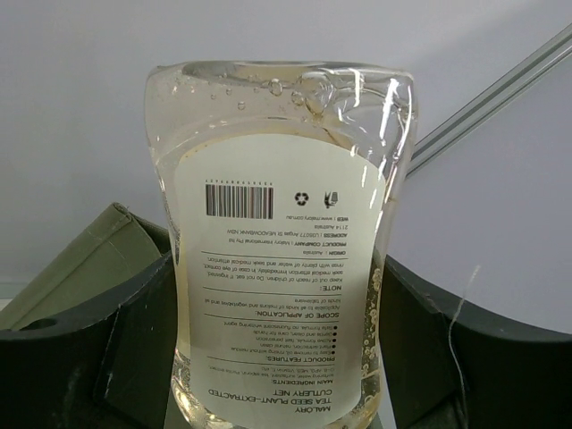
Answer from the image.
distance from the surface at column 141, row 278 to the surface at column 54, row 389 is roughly 5cm
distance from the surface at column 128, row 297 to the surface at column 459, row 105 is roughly 65cm
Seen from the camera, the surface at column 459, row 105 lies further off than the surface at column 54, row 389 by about 54cm.
